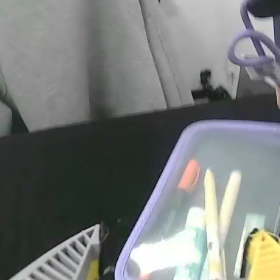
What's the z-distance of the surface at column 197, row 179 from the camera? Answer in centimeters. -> 38.6 centimeters
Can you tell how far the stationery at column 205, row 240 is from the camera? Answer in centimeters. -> 32.6 centimeters
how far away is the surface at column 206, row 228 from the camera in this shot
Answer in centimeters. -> 33.5 centimeters
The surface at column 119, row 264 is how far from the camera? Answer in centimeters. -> 31.4 centimeters
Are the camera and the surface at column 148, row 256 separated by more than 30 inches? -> No
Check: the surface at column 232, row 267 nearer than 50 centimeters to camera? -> Yes
